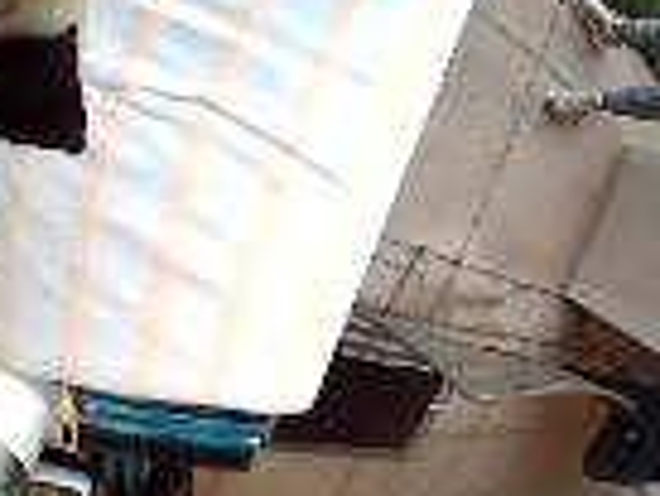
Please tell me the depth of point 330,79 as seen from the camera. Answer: approx. 0.251 m
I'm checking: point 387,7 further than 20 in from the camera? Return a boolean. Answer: false
